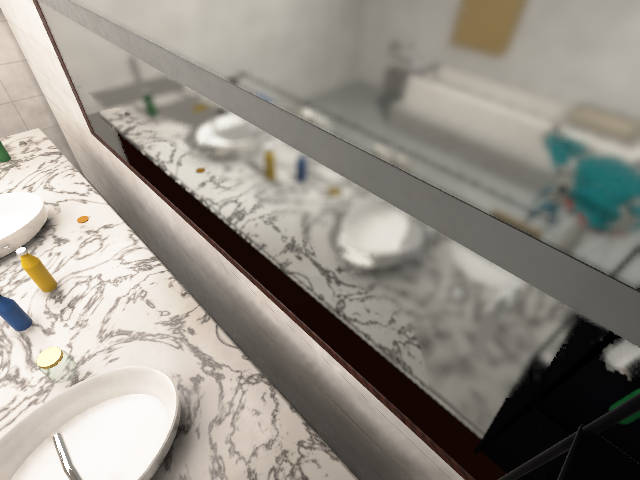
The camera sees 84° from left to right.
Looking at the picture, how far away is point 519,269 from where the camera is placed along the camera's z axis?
2.095ft

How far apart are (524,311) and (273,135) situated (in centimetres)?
74.0

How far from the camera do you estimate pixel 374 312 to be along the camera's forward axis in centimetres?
105.4

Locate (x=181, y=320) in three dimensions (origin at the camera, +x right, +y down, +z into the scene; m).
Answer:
(-0.637, 0.370, 1.622)

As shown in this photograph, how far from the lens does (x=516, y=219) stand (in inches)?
23.69

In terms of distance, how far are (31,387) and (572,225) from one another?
72.10 inches

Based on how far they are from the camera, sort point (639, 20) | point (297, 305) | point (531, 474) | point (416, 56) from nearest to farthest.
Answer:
1. point (639, 20)
2. point (416, 56)
3. point (531, 474)
4. point (297, 305)

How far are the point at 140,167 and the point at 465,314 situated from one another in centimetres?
201.2

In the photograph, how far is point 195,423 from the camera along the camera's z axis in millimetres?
1313

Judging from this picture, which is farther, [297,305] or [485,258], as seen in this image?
[297,305]

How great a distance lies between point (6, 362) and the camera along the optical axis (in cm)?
144.5

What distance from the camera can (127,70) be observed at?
152.3 cm

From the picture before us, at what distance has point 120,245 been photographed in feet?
6.37

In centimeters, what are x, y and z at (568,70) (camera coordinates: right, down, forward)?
(32.1, -21.9, 45.6)

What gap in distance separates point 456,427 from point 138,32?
1.69 m

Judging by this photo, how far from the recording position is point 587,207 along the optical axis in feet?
1.69

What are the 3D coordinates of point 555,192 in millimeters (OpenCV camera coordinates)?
(359, -72, 537)

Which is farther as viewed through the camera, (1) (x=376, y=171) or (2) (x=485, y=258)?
(1) (x=376, y=171)

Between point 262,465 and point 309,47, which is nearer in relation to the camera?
point 309,47

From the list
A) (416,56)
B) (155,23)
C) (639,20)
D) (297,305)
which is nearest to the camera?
(639,20)

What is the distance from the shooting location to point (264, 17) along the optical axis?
795 millimetres

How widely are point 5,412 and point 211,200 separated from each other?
1.09 m

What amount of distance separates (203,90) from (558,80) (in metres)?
1.00
